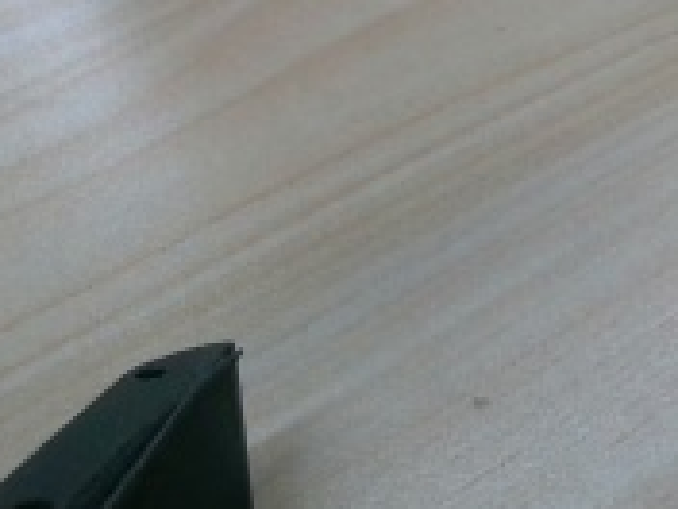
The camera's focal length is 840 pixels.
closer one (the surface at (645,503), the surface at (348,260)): the surface at (645,503)
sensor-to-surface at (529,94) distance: 0.137 metres
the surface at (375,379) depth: 0.112 metres
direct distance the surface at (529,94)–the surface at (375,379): 0.056 metres
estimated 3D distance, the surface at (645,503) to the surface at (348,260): 0.054 metres
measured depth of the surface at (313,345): 0.117 metres
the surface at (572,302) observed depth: 0.114 metres
